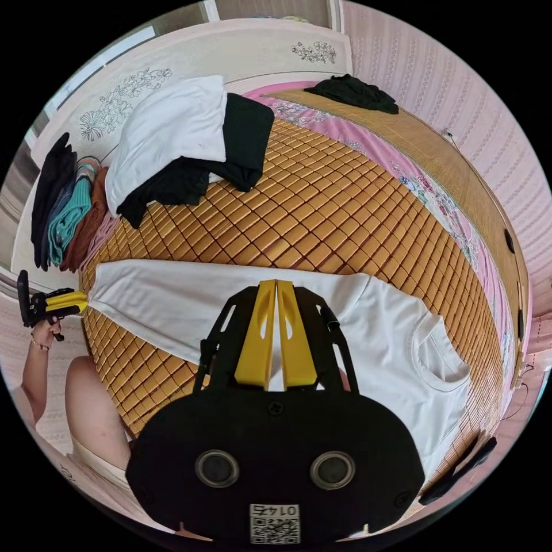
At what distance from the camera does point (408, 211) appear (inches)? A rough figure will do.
~12 inches

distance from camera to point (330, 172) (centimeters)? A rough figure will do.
~32 centimeters

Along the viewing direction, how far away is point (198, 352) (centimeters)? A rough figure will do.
~23 centimeters

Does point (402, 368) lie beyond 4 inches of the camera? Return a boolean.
true

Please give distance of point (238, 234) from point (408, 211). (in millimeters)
~399 millimeters

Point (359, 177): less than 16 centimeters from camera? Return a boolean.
false

